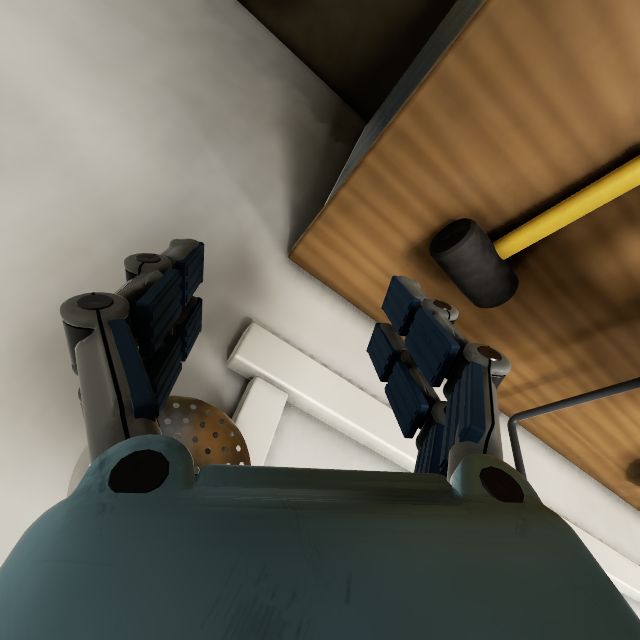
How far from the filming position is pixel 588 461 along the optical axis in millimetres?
626

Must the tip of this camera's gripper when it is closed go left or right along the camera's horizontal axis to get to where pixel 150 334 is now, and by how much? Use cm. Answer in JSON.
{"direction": "left", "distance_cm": 3.8}

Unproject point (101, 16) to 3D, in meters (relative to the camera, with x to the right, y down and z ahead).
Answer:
(-0.347, -0.482, 0.494)

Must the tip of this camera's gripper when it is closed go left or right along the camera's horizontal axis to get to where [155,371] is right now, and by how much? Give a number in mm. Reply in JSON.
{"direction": "left", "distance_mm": 44}

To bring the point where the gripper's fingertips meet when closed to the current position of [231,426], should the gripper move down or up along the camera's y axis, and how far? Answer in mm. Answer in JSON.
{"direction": "down", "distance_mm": 81}

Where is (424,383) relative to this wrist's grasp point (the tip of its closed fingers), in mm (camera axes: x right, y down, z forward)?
(55, 29, -18)

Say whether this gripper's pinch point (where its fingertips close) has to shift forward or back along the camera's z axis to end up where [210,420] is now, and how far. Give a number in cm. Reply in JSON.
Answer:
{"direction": "forward", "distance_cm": 7.2}

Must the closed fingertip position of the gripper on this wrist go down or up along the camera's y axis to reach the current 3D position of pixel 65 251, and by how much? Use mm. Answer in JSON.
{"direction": "up", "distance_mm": 60}

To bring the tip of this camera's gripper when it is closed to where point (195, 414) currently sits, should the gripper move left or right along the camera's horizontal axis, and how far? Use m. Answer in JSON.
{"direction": "left", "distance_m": 0.075}

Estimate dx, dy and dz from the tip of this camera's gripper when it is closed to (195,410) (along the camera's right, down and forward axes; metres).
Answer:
(-0.076, 0.066, 0.071)

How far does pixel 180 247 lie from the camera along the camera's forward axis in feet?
0.413

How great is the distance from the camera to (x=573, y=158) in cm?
29.4

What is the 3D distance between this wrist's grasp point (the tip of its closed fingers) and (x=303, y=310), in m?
0.274

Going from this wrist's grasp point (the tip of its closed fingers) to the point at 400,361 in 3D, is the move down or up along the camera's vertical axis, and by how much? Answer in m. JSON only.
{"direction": "down", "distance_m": 0.021}

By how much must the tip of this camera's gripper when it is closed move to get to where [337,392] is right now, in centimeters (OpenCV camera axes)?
(3.1, 8.3, 19.9)

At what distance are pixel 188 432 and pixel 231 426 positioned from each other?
33 mm

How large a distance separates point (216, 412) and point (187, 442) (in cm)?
3.1

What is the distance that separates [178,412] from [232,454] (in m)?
0.047

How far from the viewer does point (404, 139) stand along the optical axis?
315 millimetres

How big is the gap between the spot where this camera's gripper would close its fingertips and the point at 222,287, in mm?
242
